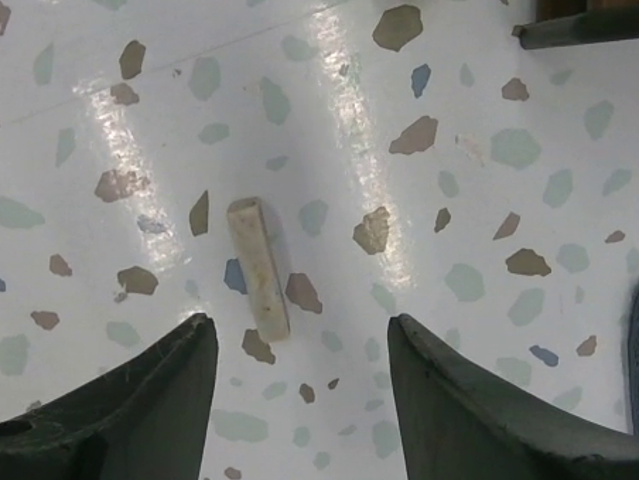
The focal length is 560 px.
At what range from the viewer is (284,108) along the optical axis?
0.693 ft

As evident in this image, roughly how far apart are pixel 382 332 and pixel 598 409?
0.379ft

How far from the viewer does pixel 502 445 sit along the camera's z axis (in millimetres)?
64

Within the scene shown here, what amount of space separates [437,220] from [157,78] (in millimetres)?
122

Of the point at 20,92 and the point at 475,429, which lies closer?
the point at 475,429

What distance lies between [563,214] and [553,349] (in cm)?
6.2

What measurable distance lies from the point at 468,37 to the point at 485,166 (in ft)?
0.162

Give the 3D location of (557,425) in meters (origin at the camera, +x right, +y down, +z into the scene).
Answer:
(0.032, 0.025, 0.075)

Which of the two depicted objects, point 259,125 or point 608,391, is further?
point 608,391

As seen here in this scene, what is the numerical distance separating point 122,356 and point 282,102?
0.124 metres

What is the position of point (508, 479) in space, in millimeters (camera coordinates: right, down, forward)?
(21, 27, 62)

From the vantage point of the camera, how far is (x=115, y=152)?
20.9cm

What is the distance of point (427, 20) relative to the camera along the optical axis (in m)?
0.208

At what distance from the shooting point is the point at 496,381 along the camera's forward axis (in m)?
0.096

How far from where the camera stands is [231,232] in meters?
0.204

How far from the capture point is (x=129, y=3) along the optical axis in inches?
7.71

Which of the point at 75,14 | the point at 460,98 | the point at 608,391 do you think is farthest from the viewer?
the point at 608,391

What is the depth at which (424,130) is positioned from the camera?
0.219 meters

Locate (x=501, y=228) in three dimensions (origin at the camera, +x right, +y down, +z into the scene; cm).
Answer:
(7.5, -0.5, 23.3)

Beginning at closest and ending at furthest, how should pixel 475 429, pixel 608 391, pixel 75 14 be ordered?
pixel 475 429, pixel 75 14, pixel 608 391

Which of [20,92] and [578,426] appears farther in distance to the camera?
[20,92]

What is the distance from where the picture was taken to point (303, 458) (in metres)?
0.255

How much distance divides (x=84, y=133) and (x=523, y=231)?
17.9 cm
